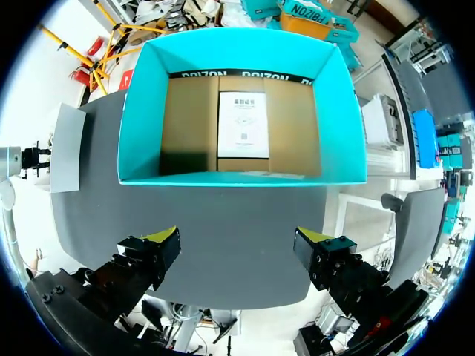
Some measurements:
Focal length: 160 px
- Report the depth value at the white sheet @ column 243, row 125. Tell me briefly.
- From the viewpoint of this photo, the white sheet @ column 243, row 125 is 34.8 cm away.
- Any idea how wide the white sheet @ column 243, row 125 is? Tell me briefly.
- The span of the white sheet @ column 243, row 125 from edge to edge is 11.3 cm.
